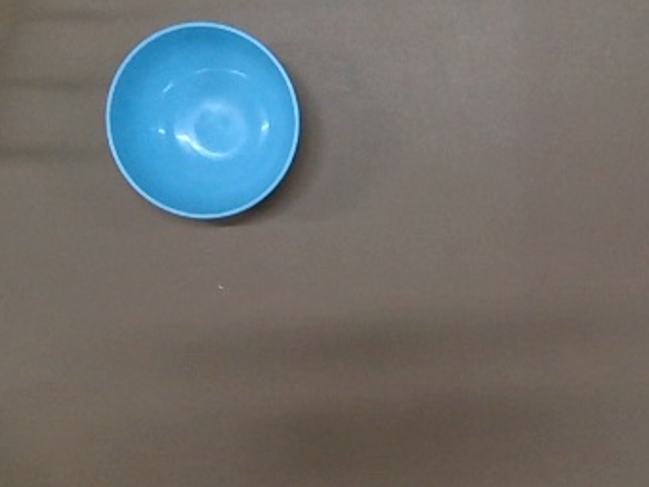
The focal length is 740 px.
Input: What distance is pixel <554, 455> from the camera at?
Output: I'd say 57.5cm.
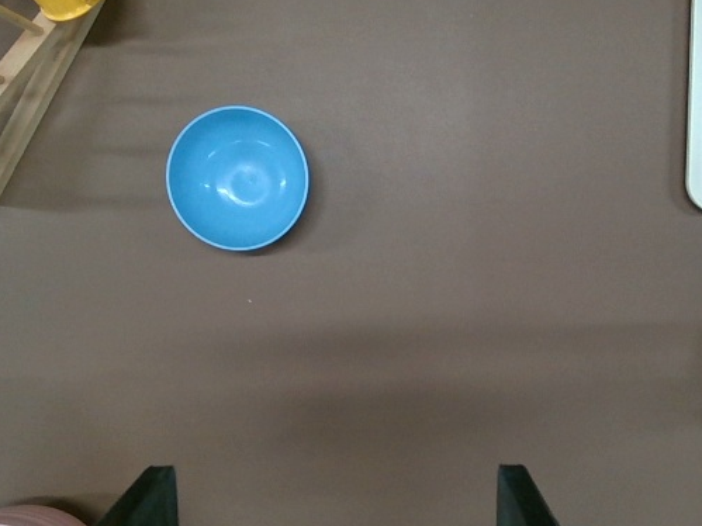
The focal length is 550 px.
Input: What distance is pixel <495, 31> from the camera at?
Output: I'd say 54.3cm.
